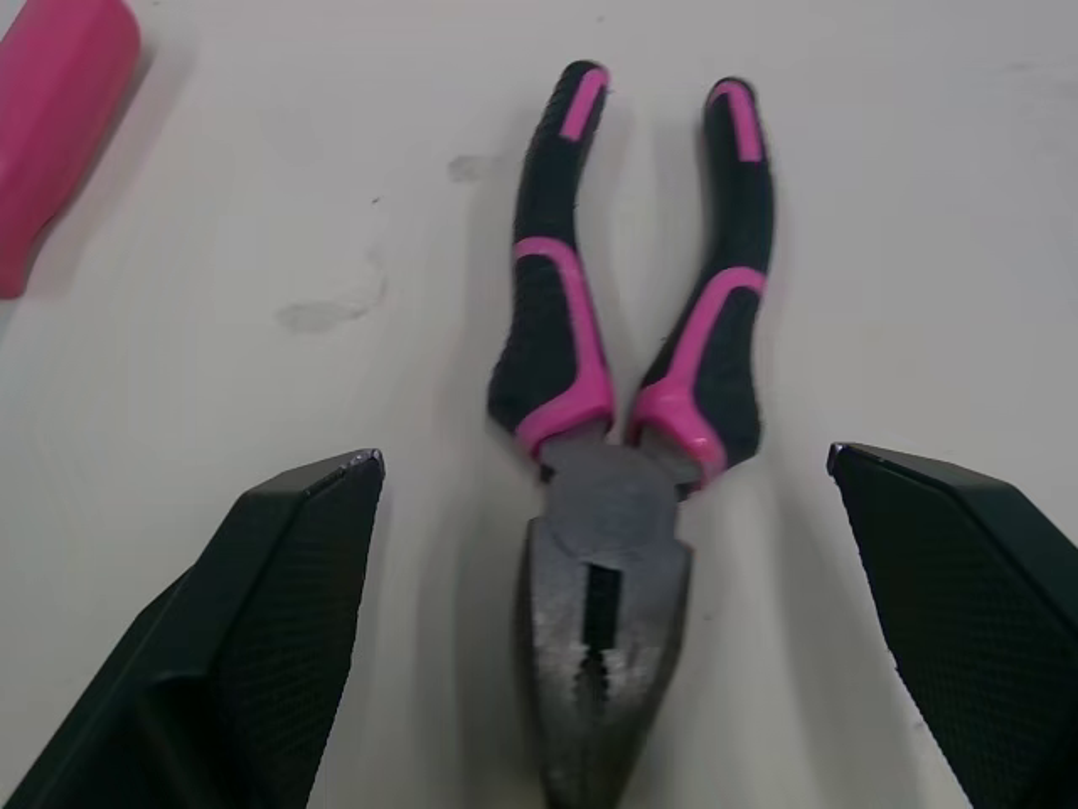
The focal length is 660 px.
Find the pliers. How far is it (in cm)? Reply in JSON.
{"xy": [603, 568], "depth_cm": 10.0}
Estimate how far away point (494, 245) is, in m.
0.155
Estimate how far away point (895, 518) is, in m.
0.085
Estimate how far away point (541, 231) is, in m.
0.134
